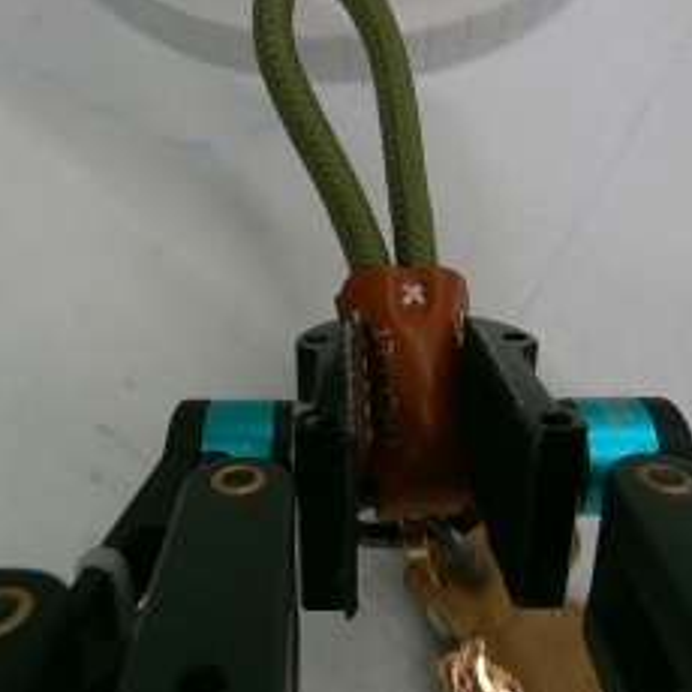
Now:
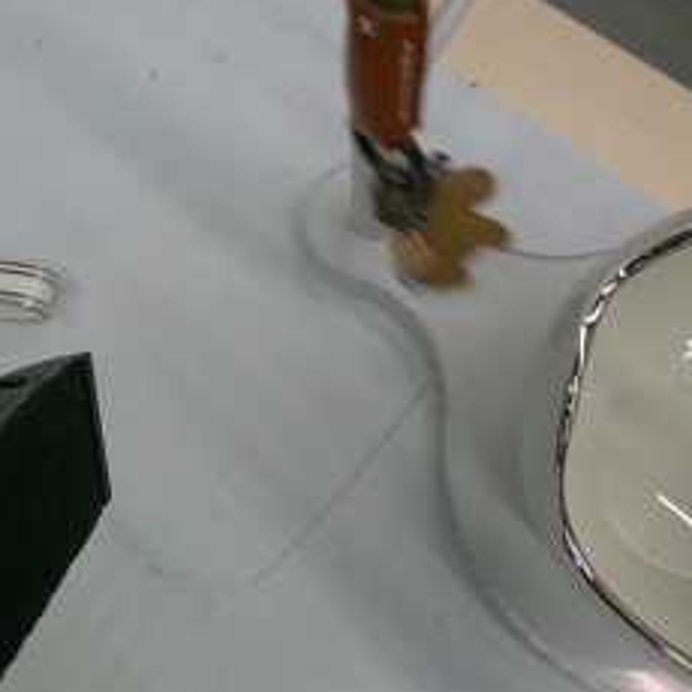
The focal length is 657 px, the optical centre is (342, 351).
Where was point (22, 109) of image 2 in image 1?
out of view
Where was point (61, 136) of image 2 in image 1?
out of view
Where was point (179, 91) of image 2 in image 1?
out of view
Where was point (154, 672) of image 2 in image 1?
out of view
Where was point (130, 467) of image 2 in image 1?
out of view
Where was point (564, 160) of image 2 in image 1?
out of view
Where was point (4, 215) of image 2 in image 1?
out of view
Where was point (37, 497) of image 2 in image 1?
on the gripper
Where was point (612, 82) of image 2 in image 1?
out of view
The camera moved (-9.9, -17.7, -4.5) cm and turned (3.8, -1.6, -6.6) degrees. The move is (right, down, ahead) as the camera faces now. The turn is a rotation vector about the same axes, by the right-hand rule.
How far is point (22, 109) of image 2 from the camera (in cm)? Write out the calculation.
In image 1: out of view, so can't triangulate
Depth by eye ≈ 29.7 cm
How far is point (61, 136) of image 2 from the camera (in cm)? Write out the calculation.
In image 1: out of view, so can't triangulate
Depth by eye ≈ 29.2 cm
